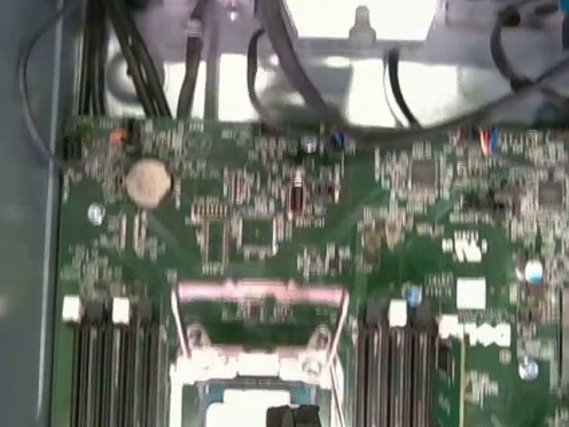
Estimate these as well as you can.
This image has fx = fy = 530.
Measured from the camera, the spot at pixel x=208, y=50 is 257 mm away.
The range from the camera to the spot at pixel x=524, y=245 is 246 mm.
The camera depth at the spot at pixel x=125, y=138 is 221 mm.
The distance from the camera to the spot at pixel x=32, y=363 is 218 mm.
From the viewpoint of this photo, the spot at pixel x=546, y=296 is 245 mm away.
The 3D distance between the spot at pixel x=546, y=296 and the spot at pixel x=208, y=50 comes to 196 mm.
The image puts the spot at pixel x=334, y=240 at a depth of 241 mm.
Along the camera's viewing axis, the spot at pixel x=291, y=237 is 241 mm out.
